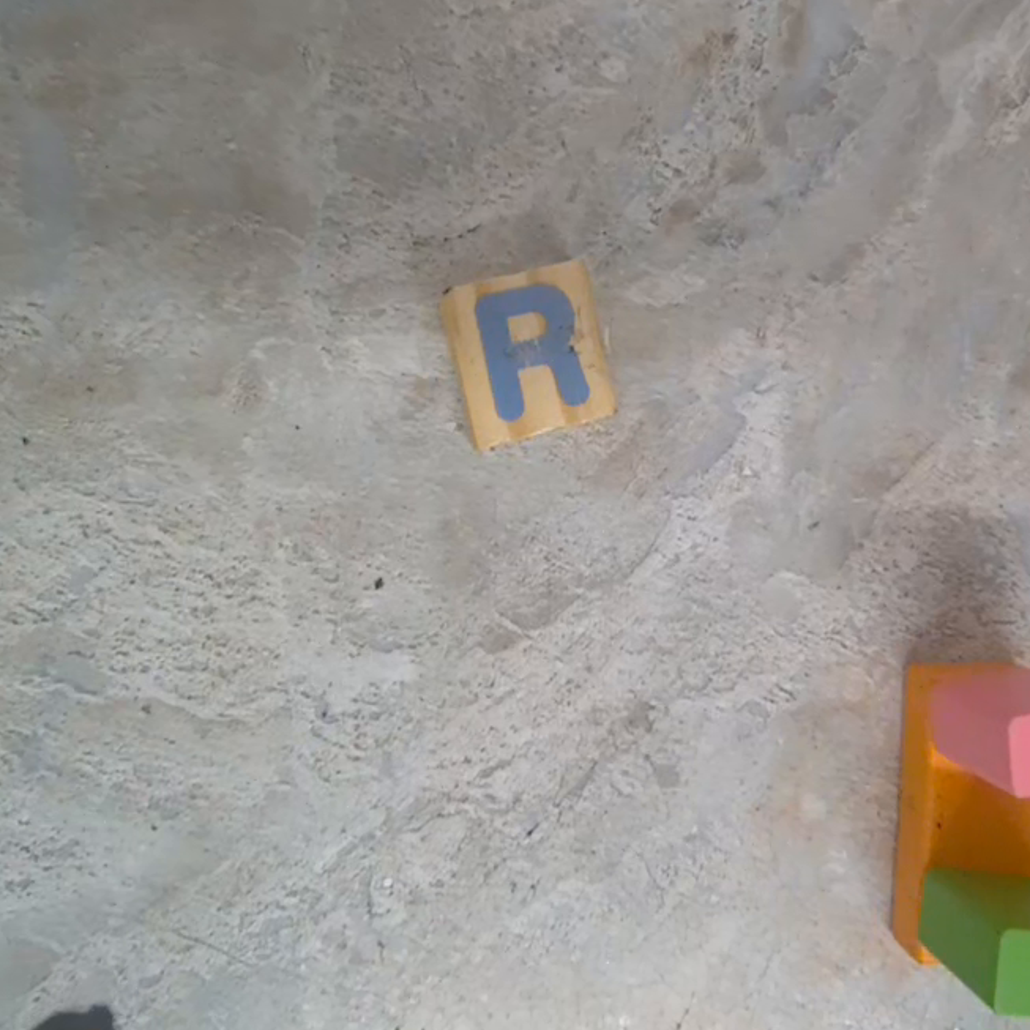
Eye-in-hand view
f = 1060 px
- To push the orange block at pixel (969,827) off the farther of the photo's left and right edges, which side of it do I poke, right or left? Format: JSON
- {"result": "right"}
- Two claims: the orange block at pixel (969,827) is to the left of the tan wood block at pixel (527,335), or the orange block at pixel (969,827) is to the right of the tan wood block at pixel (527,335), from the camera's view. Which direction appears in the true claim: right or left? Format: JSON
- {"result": "right"}
